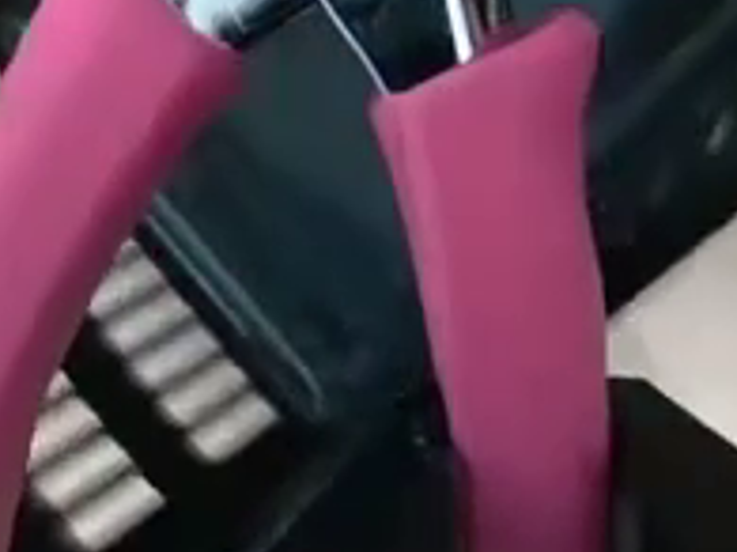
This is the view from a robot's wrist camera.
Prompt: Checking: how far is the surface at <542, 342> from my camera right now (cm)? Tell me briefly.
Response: The camera is 9.3cm from the surface at <542, 342>.

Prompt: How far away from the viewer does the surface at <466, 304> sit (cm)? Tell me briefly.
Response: About 9.3cm.

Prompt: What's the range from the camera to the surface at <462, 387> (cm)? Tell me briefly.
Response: I'd estimate 9.4cm.

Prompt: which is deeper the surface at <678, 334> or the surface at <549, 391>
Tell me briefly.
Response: The surface at <678, 334> is further.

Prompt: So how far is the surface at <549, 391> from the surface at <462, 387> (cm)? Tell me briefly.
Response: The distance is about 0.7cm.

